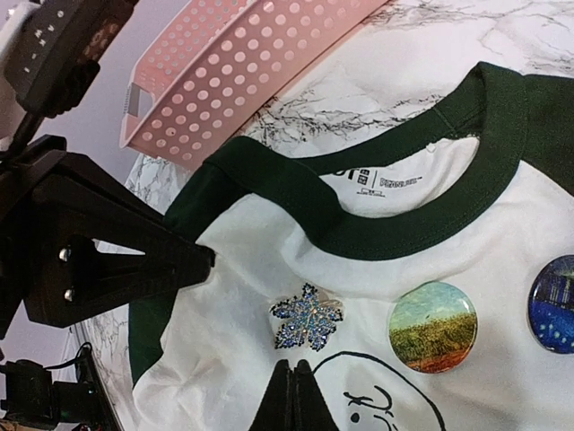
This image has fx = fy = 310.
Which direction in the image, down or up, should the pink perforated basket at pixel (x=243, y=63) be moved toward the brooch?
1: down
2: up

1: down

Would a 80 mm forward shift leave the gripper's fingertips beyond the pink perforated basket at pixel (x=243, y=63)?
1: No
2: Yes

1: No

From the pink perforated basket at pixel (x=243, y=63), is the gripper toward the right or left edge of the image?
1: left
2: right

2: right

